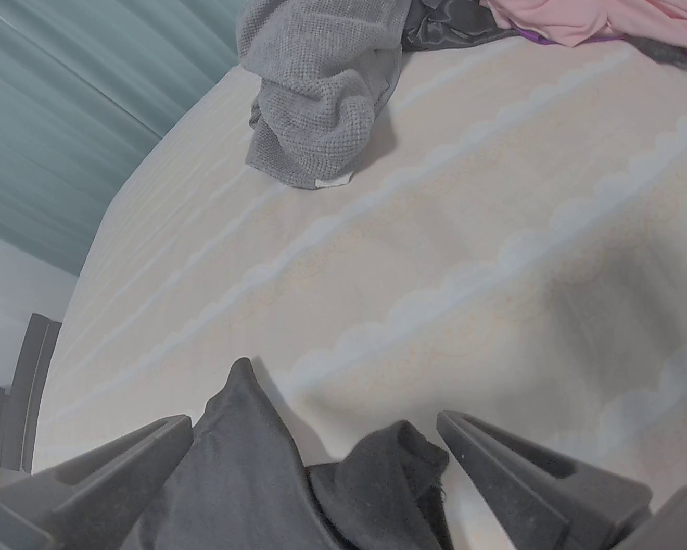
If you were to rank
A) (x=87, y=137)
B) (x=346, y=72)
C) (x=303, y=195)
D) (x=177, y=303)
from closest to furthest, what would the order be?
(x=346, y=72) < (x=303, y=195) < (x=177, y=303) < (x=87, y=137)

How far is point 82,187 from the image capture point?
1188mm

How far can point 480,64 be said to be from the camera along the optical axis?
0.172m

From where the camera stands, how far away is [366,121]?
148mm

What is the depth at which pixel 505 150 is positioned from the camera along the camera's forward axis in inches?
5.21

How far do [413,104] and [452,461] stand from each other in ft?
0.723

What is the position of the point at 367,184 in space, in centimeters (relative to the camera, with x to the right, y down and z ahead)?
(1.6, -5.8, 17.0)

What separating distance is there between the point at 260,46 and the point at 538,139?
0.676 feet

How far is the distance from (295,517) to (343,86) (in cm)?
22.7

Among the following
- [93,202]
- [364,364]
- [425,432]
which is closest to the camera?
[425,432]

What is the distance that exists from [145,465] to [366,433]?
84 mm

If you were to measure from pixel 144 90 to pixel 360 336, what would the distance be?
1549 millimetres

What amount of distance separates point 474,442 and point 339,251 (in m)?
0.115

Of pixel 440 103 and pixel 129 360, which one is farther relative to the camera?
pixel 129 360

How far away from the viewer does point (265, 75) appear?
16.5 cm

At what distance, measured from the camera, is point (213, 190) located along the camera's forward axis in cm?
29.2

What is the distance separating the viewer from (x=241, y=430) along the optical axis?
4.84 inches

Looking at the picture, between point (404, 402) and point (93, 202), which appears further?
point (93, 202)

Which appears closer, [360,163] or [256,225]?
[360,163]

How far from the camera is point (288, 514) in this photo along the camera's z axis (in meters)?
0.090

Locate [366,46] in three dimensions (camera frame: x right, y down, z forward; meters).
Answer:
(0.023, -0.180, 0.178)

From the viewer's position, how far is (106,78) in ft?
2.676

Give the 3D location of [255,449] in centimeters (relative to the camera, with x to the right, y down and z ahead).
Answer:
(-4.2, 8.8, 11.5)
